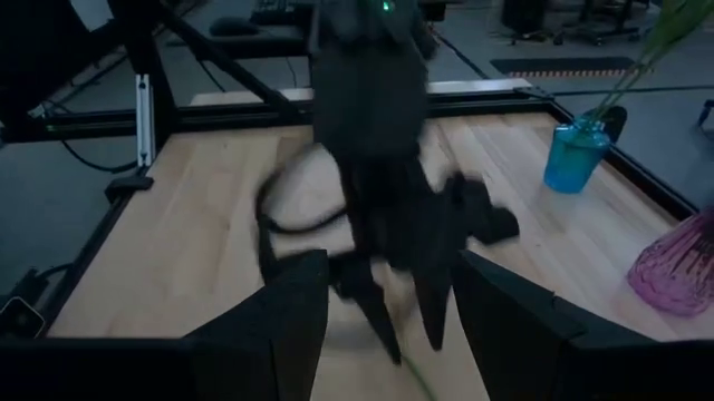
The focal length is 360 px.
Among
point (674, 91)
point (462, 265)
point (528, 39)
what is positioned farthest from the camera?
point (528, 39)

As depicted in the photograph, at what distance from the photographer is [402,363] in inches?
12.42

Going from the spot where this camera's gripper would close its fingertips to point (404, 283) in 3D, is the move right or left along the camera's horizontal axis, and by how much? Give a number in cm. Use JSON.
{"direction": "right", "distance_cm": 3.6}

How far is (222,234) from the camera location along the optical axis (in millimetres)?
443

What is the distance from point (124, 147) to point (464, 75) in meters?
2.844

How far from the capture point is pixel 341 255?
24.9cm

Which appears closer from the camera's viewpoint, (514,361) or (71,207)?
(514,361)

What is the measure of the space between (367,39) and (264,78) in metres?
0.808

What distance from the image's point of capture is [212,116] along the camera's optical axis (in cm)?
65.3

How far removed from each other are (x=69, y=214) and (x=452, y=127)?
599 mm

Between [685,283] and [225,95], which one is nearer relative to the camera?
[685,283]

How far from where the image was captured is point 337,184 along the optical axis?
0.519 m

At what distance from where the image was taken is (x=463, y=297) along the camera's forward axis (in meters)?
0.096

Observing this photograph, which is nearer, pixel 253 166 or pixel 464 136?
pixel 253 166

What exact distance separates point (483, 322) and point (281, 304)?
0.047 m

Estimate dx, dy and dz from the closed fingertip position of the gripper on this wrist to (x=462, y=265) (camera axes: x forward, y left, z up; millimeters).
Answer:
(-12, -17, 1)

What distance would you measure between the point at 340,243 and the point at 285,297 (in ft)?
1.175

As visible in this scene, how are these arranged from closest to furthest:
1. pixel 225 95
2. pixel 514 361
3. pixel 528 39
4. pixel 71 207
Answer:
1. pixel 514 361
2. pixel 71 207
3. pixel 225 95
4. pixel 528 39

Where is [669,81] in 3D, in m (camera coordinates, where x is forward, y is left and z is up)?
(2.973, -2.558, 0.998)

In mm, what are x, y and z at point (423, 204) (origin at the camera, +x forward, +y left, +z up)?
(210, -36, -1)

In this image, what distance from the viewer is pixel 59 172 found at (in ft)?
1.820

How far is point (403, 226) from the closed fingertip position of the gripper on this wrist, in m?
0.108

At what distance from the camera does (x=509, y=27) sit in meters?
4.128

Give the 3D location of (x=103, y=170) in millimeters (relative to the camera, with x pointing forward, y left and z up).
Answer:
(556, 398, 49)

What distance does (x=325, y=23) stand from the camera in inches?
6.96

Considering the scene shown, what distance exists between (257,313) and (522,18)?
4.775 metres

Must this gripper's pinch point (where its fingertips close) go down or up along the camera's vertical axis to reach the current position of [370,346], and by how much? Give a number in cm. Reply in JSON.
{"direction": "down", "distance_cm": 11.3}
